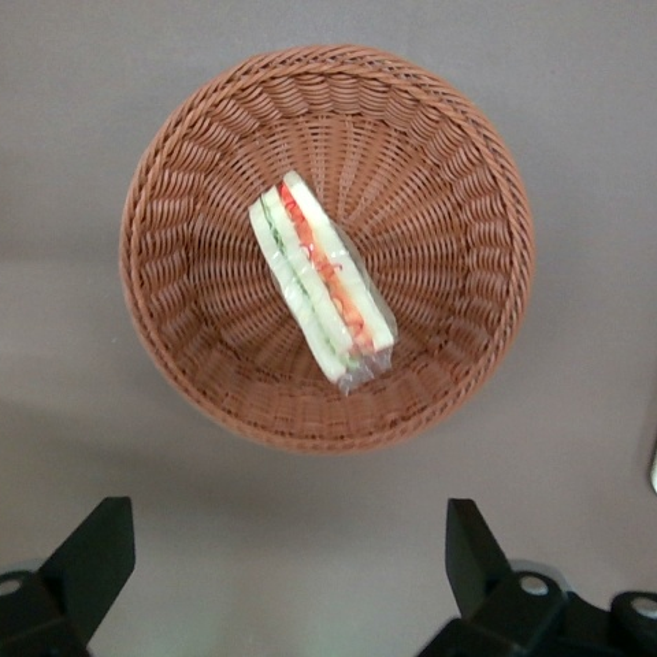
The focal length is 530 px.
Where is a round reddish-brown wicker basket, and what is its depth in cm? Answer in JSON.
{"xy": [193, 370], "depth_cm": 41.6}
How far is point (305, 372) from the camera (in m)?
0.451
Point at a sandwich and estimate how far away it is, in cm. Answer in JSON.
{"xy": [320, 294], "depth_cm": 33.6}
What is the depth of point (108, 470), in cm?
49.4
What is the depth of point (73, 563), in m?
0.114
